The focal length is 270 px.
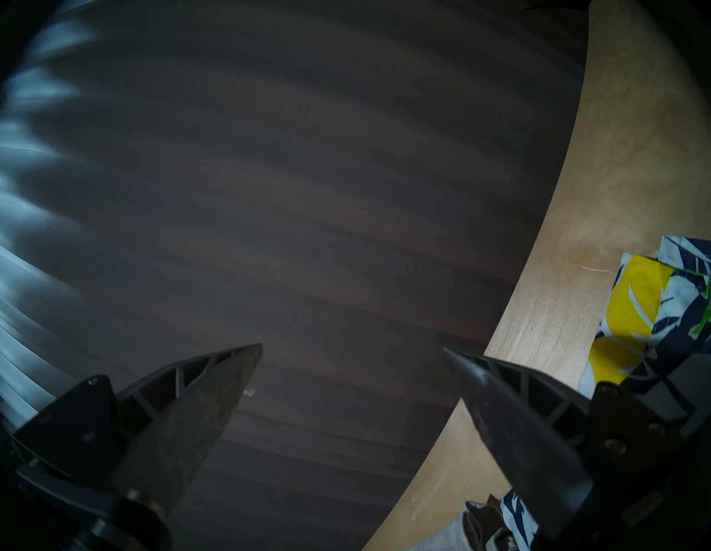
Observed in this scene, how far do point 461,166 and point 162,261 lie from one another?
893 mm

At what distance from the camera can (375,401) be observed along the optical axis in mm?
883

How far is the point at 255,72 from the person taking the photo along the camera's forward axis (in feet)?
2.07

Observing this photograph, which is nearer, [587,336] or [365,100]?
[587,336]

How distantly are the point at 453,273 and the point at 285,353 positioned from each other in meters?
0.57

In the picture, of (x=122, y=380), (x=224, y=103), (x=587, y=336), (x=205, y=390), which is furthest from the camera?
(x=122, y=380)

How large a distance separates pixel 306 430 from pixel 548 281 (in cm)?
91.7

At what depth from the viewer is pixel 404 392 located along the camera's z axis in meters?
0.88

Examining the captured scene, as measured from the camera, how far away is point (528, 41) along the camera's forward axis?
2.071 ft

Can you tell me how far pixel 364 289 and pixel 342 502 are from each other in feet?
3.00

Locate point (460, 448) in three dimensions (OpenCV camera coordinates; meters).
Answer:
(0.126, 0.202, 0.286)

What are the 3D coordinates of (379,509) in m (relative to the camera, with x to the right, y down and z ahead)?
(0.118, 0.999, 1.011)

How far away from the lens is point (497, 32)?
62.5 centimetres

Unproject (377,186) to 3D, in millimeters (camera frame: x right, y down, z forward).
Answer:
(69, -232, 713)

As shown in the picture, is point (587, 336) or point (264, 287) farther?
point (264, 287)

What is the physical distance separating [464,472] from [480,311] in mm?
631

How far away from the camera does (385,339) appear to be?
2.718ft

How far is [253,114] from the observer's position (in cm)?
65.5

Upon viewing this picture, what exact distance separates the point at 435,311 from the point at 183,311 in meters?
0.77

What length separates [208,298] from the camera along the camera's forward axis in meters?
0.78

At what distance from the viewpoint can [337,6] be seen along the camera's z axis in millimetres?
599

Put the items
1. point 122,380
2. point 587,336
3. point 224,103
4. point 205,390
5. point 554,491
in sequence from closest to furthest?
point 554,491 < point 205,390 < point 587,336 < point 224,103 < point 122,380
